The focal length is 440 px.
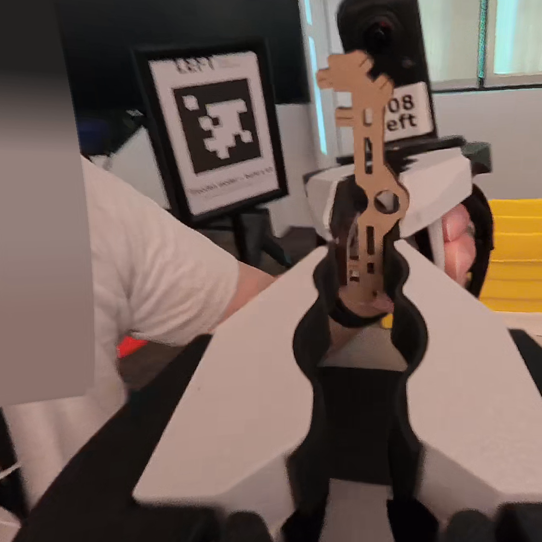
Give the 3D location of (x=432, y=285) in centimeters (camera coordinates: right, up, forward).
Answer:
(4.0, -0.4, 10.4)

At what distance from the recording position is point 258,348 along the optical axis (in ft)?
0.30

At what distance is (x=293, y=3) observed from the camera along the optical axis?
1285 millimetres

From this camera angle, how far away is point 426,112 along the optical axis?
249 mm

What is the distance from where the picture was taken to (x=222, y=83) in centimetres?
84.9

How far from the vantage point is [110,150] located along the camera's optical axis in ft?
5.60

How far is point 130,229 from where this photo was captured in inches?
15.81

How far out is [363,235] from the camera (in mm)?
130

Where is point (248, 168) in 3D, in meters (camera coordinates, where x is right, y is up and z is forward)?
(-0.036, 0.205, 0.928)

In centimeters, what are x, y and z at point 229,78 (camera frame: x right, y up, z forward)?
(-6.5, 35.1, 85.0)

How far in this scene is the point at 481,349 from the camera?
0.269 ft

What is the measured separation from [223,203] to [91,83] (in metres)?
1.00

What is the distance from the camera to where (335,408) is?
0.42 m
